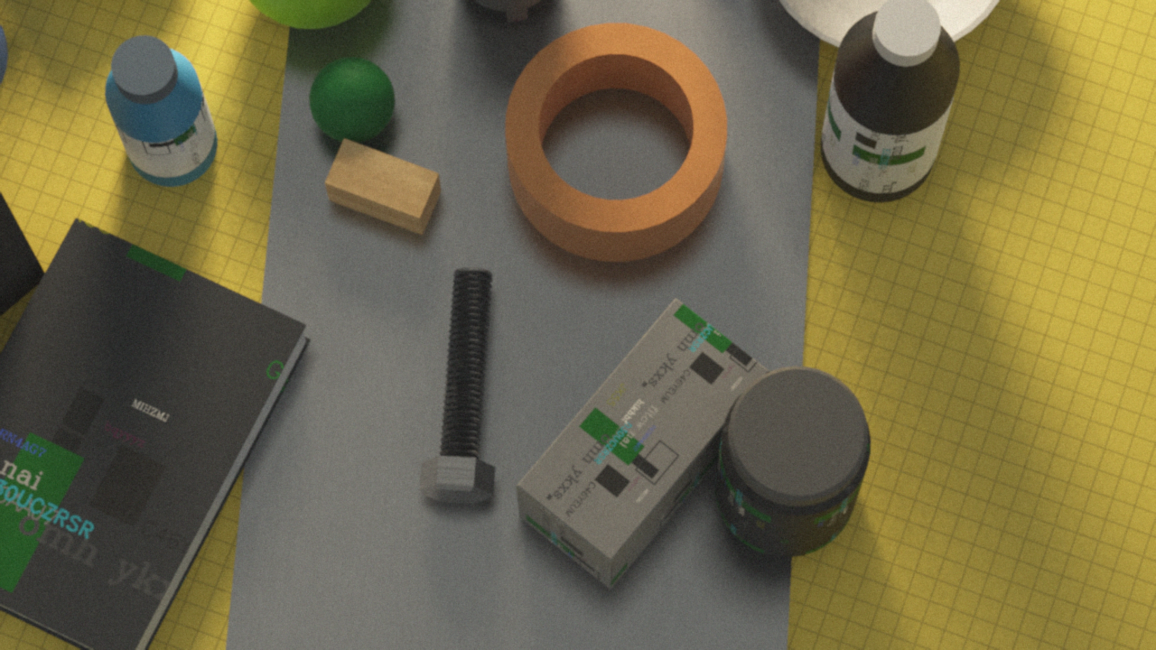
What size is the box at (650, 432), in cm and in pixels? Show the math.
Real span ≈ 12.9 cm
Opposite edges: (556, 546), (728, 339)
Apparent span = sqrt((728 - 556)^2 + (546 - 339)^2) = 269 px
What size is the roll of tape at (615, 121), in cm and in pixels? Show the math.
Real span ≈ 11.7 cm
Opposite edges: (615, 23), (615, 261)
Apparent span = 261 - 23 = 238 px
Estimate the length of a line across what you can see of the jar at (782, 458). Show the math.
Real span ≈ 6.7 cm
Opposite edges: (720, 443), (862, 479)
Apparent span = sqrt((862 - 720)^2 + (479 - 443)^2) = 146 px
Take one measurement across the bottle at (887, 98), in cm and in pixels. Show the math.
Real span ≈ 5.6 cm
Opposite edges: (831, 87), (948, 111)
Apparent span = sqrt((948 - 831)^2 + (111 - 87)^2) = 119 px
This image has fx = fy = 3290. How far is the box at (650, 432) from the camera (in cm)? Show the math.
Depth = focal length * real span / apparent span = 3290 * 12.9 / 269 = 157.8 cm
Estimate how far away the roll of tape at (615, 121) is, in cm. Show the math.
Depth = focal length * real span / apparent span = 3290 * 11.7 / 238 = 161.7 cm
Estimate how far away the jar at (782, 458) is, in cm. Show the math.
Depth = focal length * real span / apparent span = 3290 * 6.7 / 146 = 151.0 cm
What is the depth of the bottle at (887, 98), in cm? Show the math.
Depth = focal length * real span / apparent span = 3290 * 5.6 / 119 = 154.8 cm
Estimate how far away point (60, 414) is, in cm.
159.3
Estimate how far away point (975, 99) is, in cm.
166.5
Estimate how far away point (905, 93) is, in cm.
152.4
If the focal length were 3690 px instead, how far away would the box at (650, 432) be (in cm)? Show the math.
Depth = focal length * real span / apparent span = 3690 * 12.9 / 269 = 177.0 cm
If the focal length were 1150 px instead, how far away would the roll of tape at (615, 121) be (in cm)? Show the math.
Depth = focal length * real span / apparent span = 1150 * 11.7 / 238 = 56.5 cm
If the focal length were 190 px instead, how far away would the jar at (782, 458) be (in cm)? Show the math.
Depth = focal length * real span / apparent span = 190 * 6.7 / 146 = 8.7 cm
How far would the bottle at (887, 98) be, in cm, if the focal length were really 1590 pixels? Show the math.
Depth = focal length * real span / apparent span = 1590 * 5.6 / 119 = 74.8 cm
